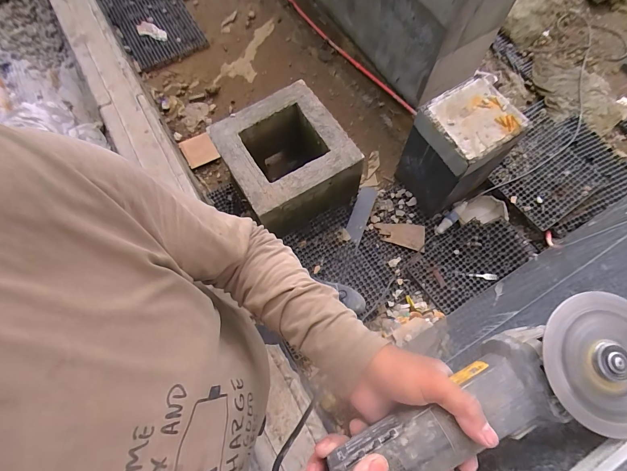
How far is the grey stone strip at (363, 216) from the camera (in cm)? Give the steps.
Edge pixels: (371, 186), (351, 241)
Actual size ≈ 28.6 cm
Size in pixels = √((371 − 351)² + (241 − 186)²) = 59 px
Focal length ≈ 310 px
Distance = focal length × actual size / size in pixels = 310 × 28.6 / 59 = 150.3 cm
